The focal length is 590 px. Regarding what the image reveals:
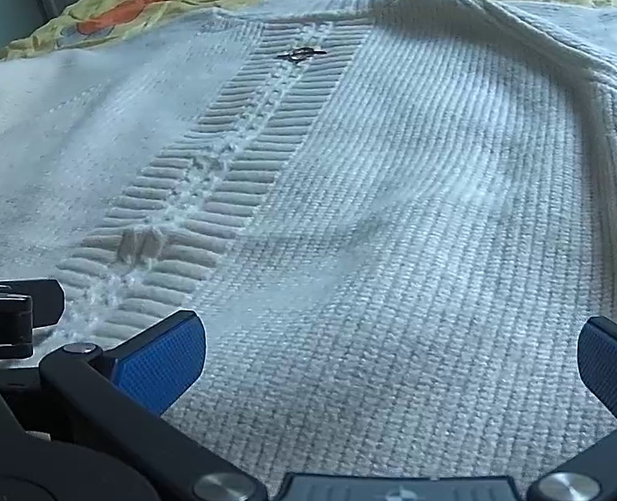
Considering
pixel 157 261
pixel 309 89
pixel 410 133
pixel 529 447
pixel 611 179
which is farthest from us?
pixel 309 89

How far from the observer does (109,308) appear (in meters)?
0.245

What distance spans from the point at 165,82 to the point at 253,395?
0.305m

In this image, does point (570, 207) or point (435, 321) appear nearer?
point (435, 321)

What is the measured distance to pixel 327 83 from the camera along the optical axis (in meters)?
0.358

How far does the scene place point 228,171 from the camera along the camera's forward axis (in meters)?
0.305

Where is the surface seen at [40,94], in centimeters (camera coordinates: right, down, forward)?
(-24.0, -12.8, 46.7)

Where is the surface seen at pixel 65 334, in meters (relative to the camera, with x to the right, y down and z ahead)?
(-0.104, 0.037, 0.235)

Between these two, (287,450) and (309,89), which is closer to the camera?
(287,450)

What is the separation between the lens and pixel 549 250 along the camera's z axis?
204mm

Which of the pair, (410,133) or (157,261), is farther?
(410,133)

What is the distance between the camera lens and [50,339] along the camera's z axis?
233 millimetres

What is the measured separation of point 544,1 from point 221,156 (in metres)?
0.257

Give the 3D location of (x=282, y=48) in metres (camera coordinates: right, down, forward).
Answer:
(-0.022, -0.149, 0.419)

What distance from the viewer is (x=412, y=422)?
16.8 centimetres

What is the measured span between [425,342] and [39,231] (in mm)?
227

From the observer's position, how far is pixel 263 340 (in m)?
0.204

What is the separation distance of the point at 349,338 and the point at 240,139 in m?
0.169

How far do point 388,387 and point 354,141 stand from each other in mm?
159

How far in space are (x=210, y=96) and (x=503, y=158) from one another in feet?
0.708

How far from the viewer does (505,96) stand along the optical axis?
11.73 inches

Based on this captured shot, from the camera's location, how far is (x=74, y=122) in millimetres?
406

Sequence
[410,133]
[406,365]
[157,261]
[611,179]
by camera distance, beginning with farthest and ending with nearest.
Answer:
[410,133]
[157,261]
[611,179]
[406,365]
